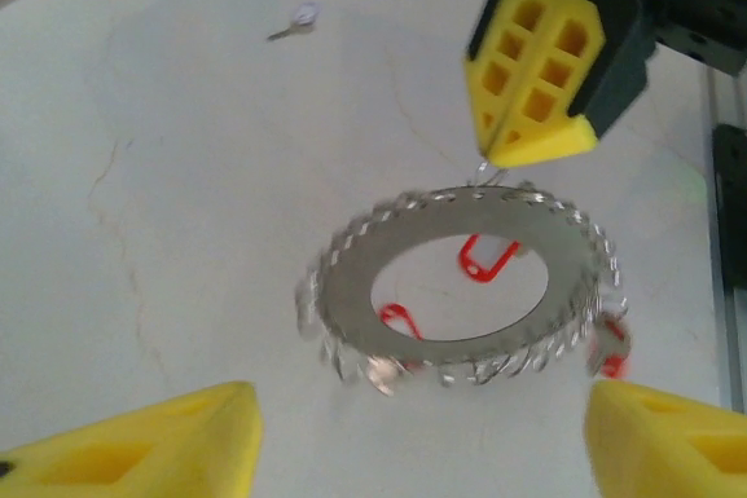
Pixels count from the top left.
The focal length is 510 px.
### How far forward of the tool tip is the red-tagged key seen at (482, 264), along the tool axis, in metres? A rough figure will do.
0.26

### What direction, left or right, puts the gripper in line with the red-tagged key seen at (482, 264)?
right

